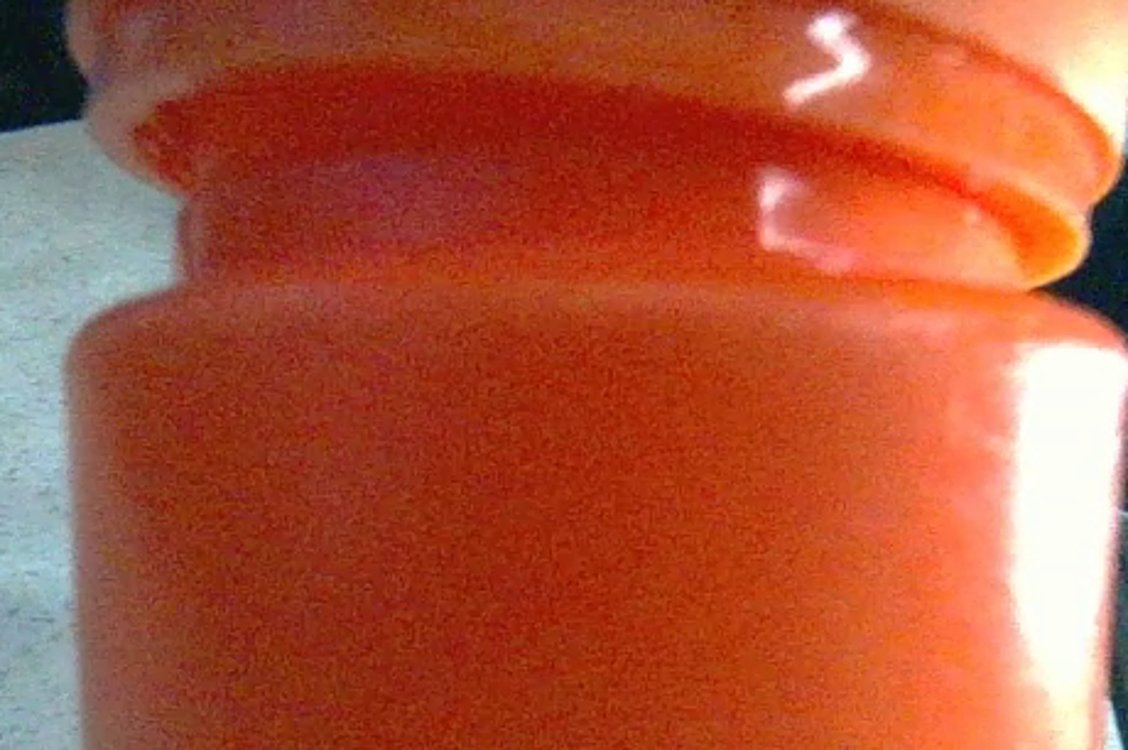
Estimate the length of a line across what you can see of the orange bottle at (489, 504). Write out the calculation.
Physical size: about 5.7 cm
Endpoints: (74, 504), (1119, 504)
Size in pixels = 1119 - 74 = 1045 px
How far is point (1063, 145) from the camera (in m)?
0.050
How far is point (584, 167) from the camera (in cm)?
4.6
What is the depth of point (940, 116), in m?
0.047
